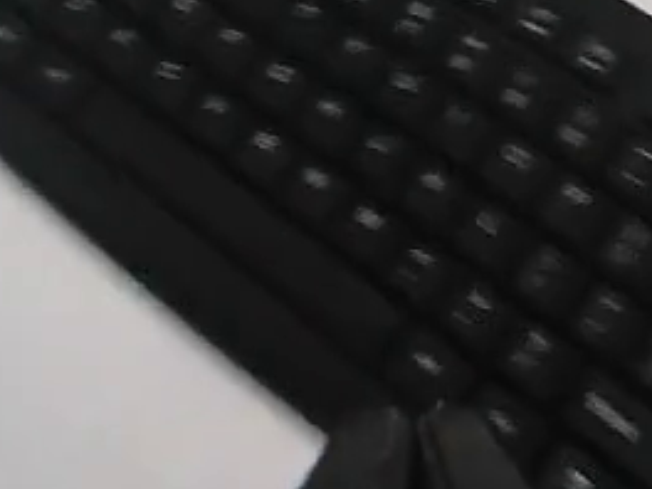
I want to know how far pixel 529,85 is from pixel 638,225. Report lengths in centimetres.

roughly 4.9 centimetres

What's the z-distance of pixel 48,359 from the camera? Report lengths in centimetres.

It's roughly 36.1 centimetres from the lens.

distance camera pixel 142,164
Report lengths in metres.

Close to 0.350 metres.

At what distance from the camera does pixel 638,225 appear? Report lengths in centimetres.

31.2 centimetres or so.

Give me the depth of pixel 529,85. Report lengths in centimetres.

Pixel 529,85 sits about 32.7 centimetres away.

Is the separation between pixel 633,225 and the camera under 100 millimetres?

No

